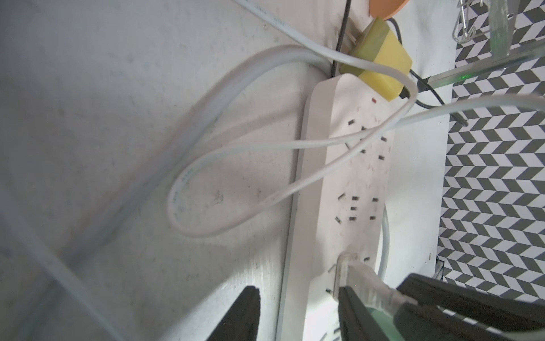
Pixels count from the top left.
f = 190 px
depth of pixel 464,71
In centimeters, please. Looks like 24.9 centimeters.
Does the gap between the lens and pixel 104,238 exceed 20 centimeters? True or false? False
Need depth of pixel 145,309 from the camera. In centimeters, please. The camera is 9.0 centimeters from pixel 145,309.
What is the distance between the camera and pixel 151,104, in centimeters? It's about 8.0 centimeters away.
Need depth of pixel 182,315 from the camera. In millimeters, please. Close to 102 millimeters.
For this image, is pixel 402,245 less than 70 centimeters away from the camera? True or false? True
